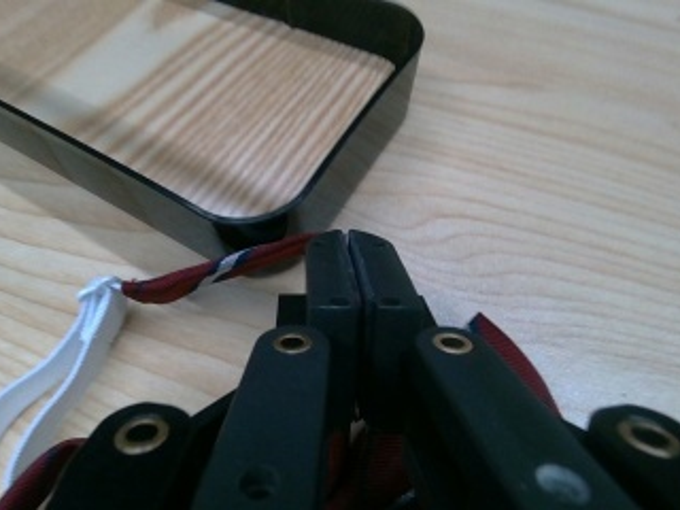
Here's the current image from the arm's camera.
Comparing pixel column 268, row 151 with the dark red cloth at column 188, row 279, the object at greater depth is pixel column 268, row 151.
Comparing pixel column 143, row 326 with pixel column 215, row 96, the object at greater depth is pixel column 215, row 96.
Comparing the black tray at column 326, row 179 with pixel column 638, row 81, the object at greater depth is pixel column 638, row 81.
Comparing pixel column 423, row 445 with pixel column 22, row 283, the object at greater depth is pixel column 22, row 283.
